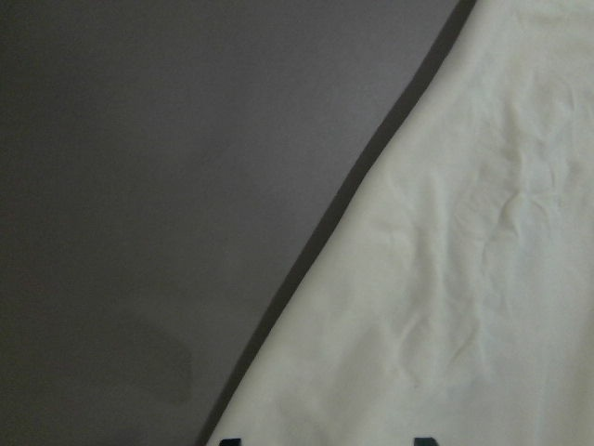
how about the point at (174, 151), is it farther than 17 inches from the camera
no

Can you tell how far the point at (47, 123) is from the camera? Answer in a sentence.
The scene depth at the point at (47, 123) is 6.1 inches.

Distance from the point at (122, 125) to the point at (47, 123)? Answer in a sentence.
As the crow flies, the point at (47, 123) to the point at (122, 125) is 1.0 inches.

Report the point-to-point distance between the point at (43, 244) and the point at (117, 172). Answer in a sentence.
The estimated distance from the point at (117, 172) to the point at (43, 244) is 1.5 inches.

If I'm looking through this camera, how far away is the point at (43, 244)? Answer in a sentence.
The distance from the camera to the point at (43, 244) comes out to 6.1 inches.

